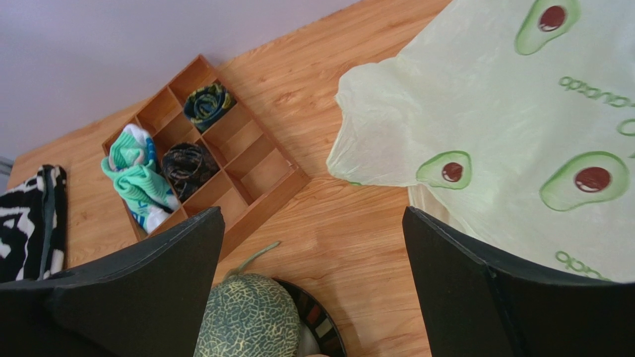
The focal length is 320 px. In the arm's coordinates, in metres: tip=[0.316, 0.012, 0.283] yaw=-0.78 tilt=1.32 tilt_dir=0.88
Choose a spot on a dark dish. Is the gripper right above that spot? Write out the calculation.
Dark dish: pixel (317, 330)
Going straight down, the gripper lands at: (394, 278)
Error right in the image ≈ -0.090 m
Error up in the image ≈ -0.057 m
Image right, in the arm's axes = (cos(yaw), sin(yaw)) = (cos(-0.78), sin(-0.78)) = (0.711, -0.703)
Image up, in the arm's axes = (-sin(yaw), cos(yaw)) = (0.703, 0.711)
Move = error right × image right + error up × image up = -0.090 × (0.711, -0.703) + (-0.057) × (0.703, 0.711) = (-0.104, 0.023) m
Goal = tip + move = (0.316, 0.012) + (-0.104, 0.023) = (0.212, 0.035) m
Distance to move = √((-0.104)² + 0.023²) = 0.107 m
Lined up (within 0.02 m)? 0.107 ≥ 0.02, so no
